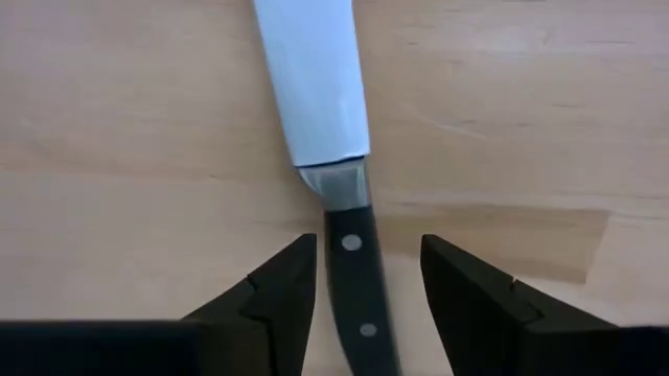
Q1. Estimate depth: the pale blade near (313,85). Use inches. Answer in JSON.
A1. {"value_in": 3.9}

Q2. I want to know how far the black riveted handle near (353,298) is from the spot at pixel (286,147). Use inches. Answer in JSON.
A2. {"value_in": 2.3}

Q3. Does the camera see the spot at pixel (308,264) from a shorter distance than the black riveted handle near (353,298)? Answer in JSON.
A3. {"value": true}

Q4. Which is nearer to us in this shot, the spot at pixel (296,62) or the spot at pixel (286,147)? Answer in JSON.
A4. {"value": "spot at pixel (296,62)"}

